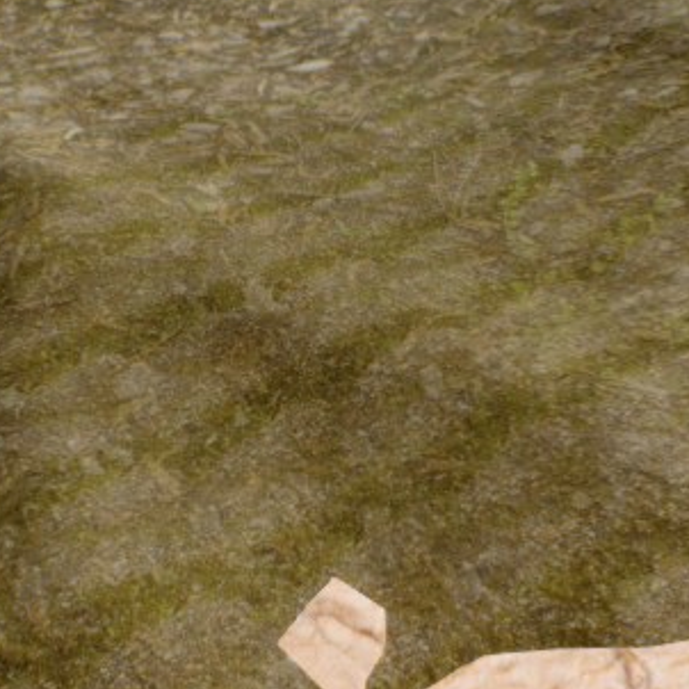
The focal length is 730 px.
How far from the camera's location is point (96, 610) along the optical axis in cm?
1078

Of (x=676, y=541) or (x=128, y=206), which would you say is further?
(x=128, y=206)

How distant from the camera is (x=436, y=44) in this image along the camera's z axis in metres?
26.9

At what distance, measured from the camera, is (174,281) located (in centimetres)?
1694

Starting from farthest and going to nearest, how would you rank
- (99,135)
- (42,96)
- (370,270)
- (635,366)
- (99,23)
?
(99,23)
(42,96)
(99,135)
(370,270)
(635,366)

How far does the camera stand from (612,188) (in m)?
18.0

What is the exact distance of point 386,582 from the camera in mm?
11195

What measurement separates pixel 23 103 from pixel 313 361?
56.3 ft

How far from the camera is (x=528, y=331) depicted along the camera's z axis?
47.5 ft

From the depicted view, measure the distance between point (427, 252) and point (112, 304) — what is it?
7.29 meters

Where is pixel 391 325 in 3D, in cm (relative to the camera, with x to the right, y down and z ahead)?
(91, -35, 1517)

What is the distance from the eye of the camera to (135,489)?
42.1 ft

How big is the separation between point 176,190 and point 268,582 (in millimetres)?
12406

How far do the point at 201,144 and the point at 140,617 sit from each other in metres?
15.8

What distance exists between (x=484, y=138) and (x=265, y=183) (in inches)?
244

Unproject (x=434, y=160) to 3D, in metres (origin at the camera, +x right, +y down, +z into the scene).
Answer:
(2.38, -4.94, 20.65)

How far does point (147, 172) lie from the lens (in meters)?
21.1

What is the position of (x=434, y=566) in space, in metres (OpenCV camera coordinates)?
(1.37, 3.49, 11.23)

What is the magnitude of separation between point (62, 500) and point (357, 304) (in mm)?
7154

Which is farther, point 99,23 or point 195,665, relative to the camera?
point 99,23

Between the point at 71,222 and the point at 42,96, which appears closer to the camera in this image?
the point at 71,222

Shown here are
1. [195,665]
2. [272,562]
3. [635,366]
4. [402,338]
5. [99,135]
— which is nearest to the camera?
[195,665]

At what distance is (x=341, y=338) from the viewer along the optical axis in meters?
15.0
